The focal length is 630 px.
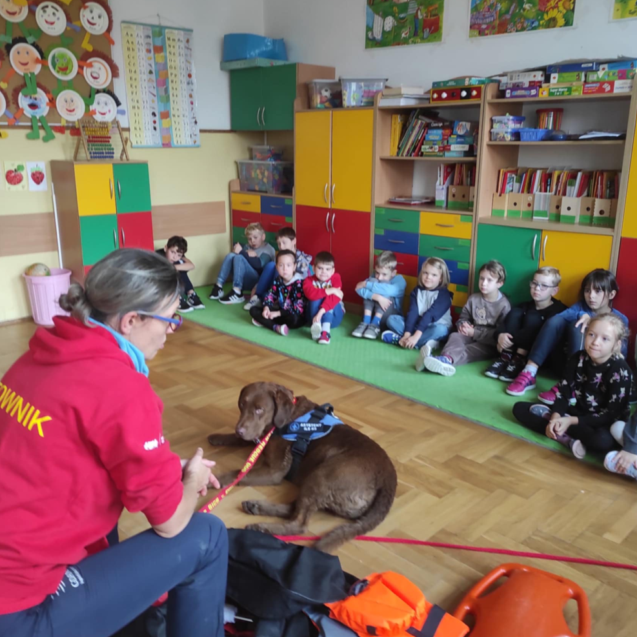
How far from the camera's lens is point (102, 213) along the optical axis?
4790mm

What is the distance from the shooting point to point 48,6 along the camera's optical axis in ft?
15.0

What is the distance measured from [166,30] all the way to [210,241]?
186 centimetres

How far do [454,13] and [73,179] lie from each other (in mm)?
3011

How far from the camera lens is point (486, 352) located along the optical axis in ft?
13.0

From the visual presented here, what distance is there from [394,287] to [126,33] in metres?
2.99

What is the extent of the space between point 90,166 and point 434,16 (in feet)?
9.06

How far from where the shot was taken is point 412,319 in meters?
4.27

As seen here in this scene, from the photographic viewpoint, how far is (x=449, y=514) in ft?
7.61

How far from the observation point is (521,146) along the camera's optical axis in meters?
4.32

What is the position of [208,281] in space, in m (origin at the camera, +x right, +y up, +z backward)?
(-1.07, 0.36, -6.11)

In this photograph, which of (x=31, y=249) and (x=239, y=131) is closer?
(x=31, y=249)

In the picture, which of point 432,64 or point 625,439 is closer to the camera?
point 625,439

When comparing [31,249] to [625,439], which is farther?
[31,249]

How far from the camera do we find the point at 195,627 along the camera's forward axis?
1.34 meters

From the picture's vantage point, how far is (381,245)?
484 cm

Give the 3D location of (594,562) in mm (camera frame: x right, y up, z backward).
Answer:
(899, -794, -2052)

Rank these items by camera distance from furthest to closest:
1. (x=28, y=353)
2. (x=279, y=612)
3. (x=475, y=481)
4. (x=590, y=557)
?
1. (x=475, y=481)
2. (x=590, y=557)
3. (x=279, y=612)
4. (x=28, y=353)

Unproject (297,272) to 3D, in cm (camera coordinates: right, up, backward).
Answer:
(-17, 36, -489)

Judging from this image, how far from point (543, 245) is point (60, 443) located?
3401 millimetres

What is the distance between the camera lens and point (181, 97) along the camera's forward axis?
5512 millimetres

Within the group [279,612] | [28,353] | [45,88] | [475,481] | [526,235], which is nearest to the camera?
[28,353]

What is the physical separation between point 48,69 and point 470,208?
3.26 meters
